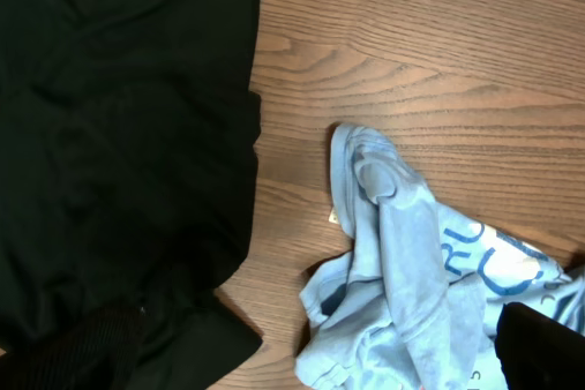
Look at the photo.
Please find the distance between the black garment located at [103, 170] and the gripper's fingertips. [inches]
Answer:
11.4 in
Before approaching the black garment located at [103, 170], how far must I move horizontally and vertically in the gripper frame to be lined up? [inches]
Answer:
left 7.2 in; down 2.2 in
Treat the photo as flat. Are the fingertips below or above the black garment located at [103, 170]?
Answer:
below
